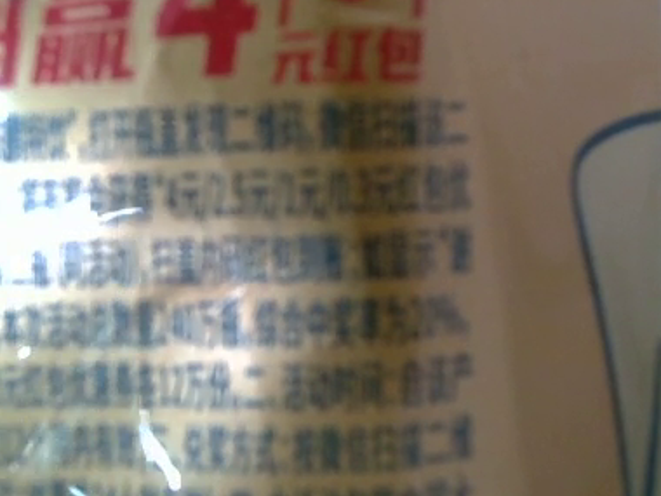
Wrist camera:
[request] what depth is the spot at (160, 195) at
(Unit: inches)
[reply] 2.1
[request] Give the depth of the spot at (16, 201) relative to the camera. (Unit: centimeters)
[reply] 5.3
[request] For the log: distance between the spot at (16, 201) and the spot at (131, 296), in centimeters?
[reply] 1.2
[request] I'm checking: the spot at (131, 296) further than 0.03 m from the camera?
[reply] yes
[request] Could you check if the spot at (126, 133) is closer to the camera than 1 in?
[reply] no
